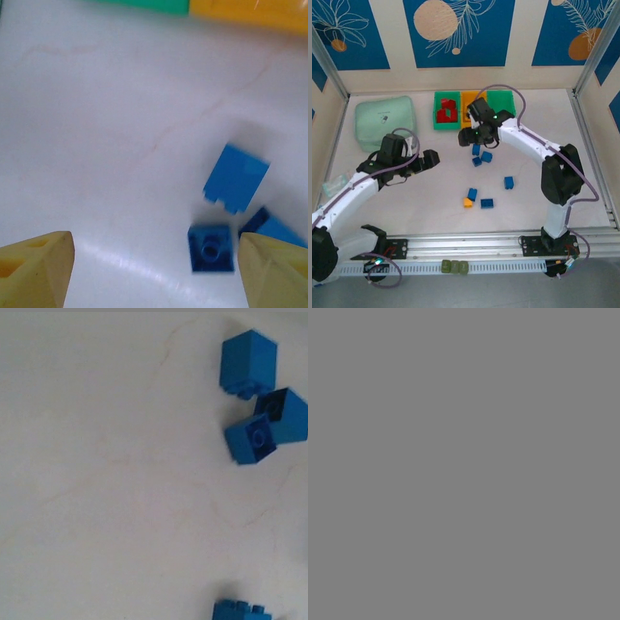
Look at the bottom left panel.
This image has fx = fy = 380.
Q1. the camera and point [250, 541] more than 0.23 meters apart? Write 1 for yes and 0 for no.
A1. 1

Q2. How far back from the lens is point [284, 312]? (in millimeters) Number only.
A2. 362

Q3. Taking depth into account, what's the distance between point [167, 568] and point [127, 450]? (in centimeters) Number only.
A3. 9

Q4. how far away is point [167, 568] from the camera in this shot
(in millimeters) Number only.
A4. 261

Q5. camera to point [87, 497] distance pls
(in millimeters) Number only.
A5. 230

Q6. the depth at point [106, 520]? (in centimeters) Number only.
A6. 24

